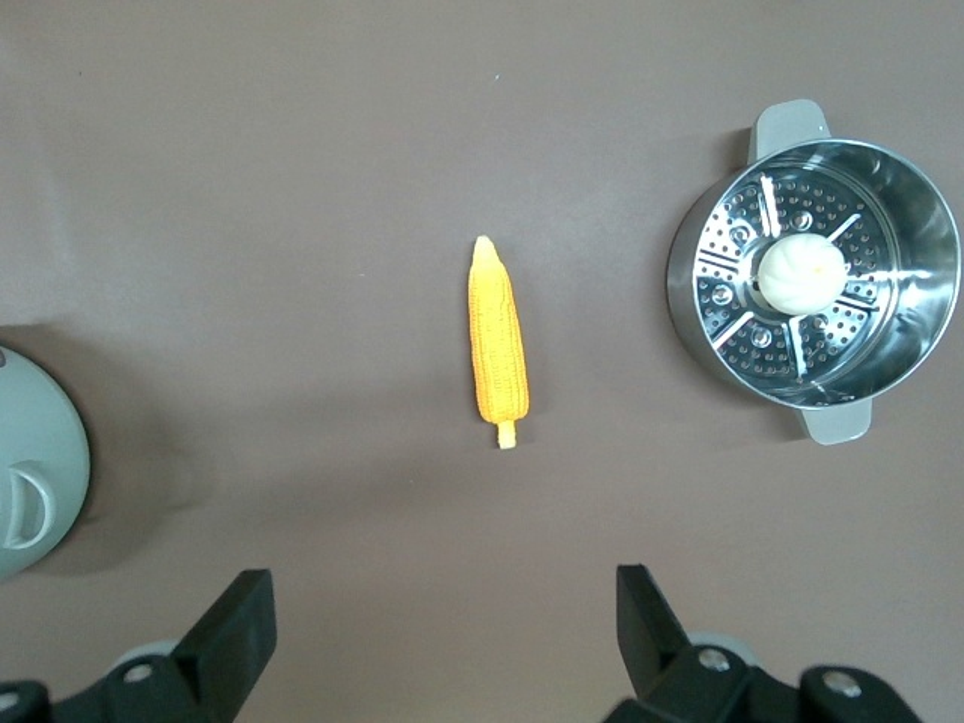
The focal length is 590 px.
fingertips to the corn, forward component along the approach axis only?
Around 39.8 cm to go.
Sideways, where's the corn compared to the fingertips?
It's 2.9 cm to the right.
